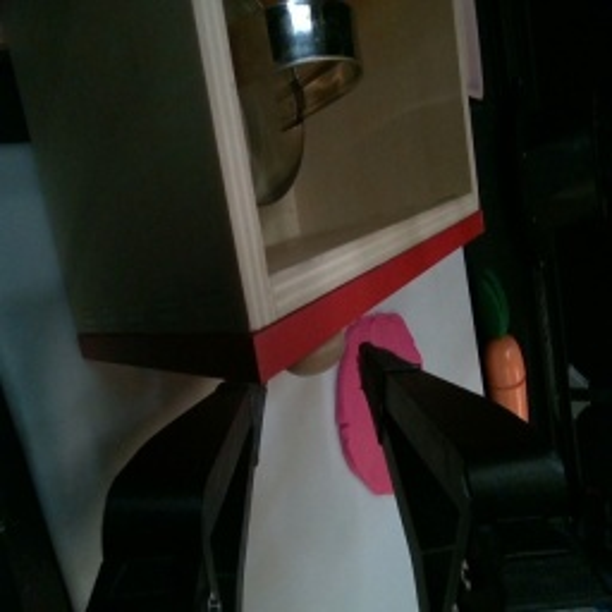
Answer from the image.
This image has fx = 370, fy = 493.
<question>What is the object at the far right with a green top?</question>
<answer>A toy carrot</answer>
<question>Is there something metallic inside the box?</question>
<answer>Yes, there is a shiny metallic object inside the box.</answer>
<question>Can you tell if pixel (529, 436) is more than 2 inches away from the camera?</question>
<answer>yes</answer>
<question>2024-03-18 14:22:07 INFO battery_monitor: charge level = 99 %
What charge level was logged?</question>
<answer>99 %</answer>
<question>Of pixel (546, 280) and the point @ (311, 34), which has the smaller depth?</question>
<answer>the point @ (311, 34)</answer>
<question>Who's farther from the camera here, pixel (89, 120) or the toy carrot @ (505, 383)?</question>
<answer>the toy carrot @ (505, 383)</answer>
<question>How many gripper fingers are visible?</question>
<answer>Two</answer>
<question>Depth comparison between pixel (264, 562) and pixel (10, 254): which is farther?</question>
<answer>pixel (264, 562)</answer>
